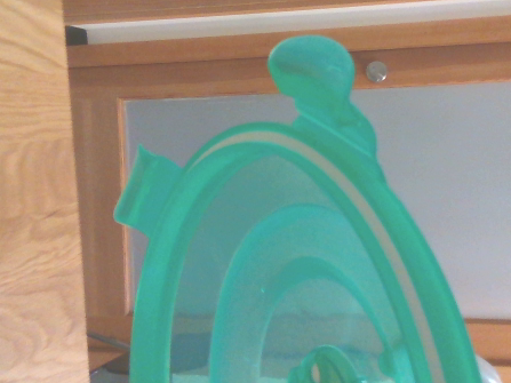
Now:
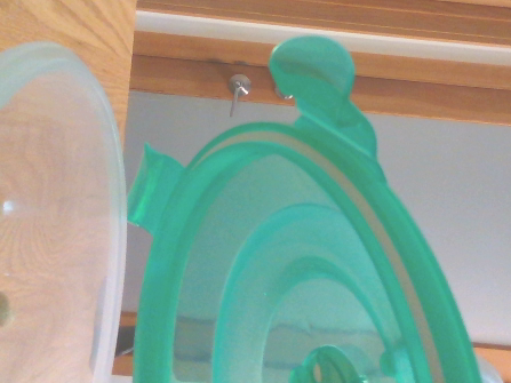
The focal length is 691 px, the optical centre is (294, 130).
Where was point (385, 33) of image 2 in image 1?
out of view
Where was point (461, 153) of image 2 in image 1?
out of view
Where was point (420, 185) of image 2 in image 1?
out of view
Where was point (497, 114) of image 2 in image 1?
out of view
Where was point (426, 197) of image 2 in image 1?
out of view
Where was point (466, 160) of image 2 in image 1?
out of view
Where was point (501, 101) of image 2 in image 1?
out of view
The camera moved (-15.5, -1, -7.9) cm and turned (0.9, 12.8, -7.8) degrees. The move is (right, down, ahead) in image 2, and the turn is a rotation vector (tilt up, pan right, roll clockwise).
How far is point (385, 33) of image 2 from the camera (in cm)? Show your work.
In image 1: out of view, so can't triangulate
Depth ≈ 169.4 cm
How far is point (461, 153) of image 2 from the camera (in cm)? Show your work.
In image 1: out of view, so can't triangulate
Depth ≈ 195.2 cm
